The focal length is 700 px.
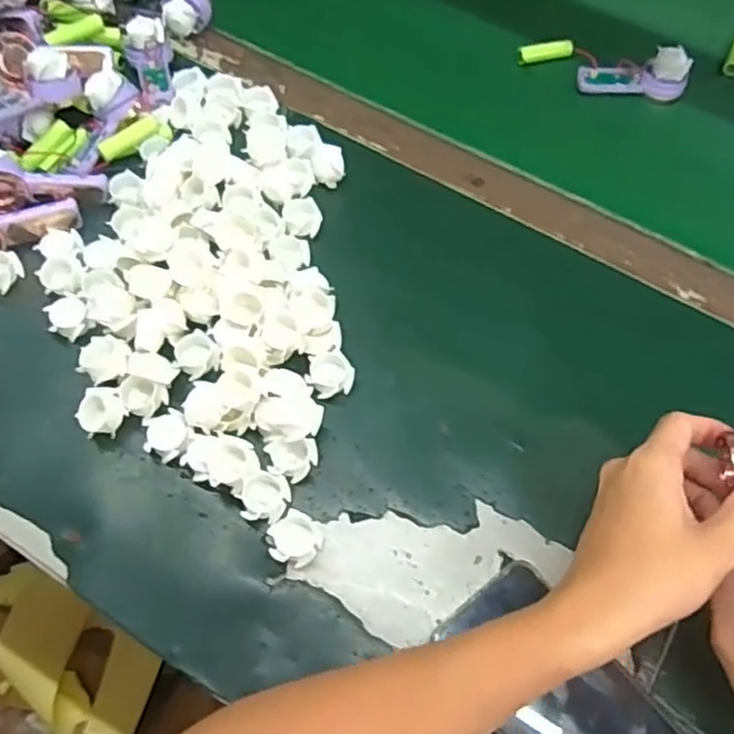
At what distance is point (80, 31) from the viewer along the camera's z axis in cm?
58.9

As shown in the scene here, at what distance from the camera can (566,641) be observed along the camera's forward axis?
33.1 centimetres

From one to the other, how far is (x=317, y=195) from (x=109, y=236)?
15.8 cm

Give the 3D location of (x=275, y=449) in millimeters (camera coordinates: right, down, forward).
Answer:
(-60, 54, 451)

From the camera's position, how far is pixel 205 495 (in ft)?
1.468

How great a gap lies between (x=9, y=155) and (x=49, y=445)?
21.9 centimetres

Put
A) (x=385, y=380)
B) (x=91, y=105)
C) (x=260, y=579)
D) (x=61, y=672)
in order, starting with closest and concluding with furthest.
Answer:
1. (x=260, y=579)
2. (x=385, y=380)
3. (x=91, y=105)
4. (x=61, y=672)

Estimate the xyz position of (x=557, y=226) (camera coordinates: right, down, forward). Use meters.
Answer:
(0.147, -0.108, 0.546)

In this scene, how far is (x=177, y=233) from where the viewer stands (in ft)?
1.645

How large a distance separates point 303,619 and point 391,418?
0.457 feet

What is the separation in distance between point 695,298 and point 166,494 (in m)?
0.401

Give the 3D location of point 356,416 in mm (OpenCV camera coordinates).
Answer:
(-8, 34, 469)

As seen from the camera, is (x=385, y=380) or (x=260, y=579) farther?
(x=385, y=380)

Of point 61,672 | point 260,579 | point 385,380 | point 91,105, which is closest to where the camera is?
point 260,579

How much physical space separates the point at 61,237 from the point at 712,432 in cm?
45.7

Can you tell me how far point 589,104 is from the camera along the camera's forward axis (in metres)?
0.649

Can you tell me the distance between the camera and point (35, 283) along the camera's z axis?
1.677ft

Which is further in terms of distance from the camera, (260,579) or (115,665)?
(115,665)

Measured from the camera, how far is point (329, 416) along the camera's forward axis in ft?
1.535

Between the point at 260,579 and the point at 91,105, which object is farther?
the point at 91,105

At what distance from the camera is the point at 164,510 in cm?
44.2

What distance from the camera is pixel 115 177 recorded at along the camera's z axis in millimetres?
541

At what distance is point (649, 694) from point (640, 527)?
0.127 m
